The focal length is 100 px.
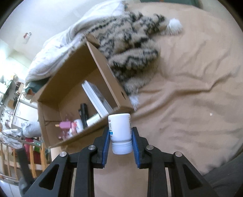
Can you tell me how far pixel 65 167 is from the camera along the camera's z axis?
0.049m

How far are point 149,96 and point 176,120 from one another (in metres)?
0.081

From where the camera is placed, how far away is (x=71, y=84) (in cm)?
29.5

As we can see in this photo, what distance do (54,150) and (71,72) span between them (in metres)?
0.345

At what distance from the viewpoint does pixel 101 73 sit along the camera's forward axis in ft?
0.499

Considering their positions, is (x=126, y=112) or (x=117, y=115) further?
(x=126, y=112)

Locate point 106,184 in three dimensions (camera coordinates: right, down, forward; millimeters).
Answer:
(-38, 209, 158)

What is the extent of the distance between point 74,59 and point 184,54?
29.8cm

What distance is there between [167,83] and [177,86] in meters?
0.027

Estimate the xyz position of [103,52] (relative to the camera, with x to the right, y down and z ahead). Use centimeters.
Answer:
(-6.2, -16.2, 30.2)

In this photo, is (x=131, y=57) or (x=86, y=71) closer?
(x=131, y=57)

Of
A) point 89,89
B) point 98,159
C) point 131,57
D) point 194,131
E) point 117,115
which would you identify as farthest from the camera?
point 89,89

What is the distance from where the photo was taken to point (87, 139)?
239 mm

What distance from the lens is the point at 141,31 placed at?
26.9cm

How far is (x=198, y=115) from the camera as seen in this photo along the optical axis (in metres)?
0.138

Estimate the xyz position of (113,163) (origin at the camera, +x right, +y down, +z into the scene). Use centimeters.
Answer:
(-1.8, 14.7, 18.1)

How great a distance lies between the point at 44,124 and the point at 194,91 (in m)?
0.436

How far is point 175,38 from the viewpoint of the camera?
0.787ft

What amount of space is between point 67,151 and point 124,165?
0.722 ft

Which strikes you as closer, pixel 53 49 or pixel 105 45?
pixel 105 45

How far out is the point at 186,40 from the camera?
215 mm

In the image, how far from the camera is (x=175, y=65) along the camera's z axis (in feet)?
0.671

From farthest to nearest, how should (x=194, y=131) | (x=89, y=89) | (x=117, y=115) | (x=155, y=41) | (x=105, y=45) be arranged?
(x=105, y=45) > (x=155, y=41) > (x=89, y=89) > (x=194, y=131) > (x=117, y=115)
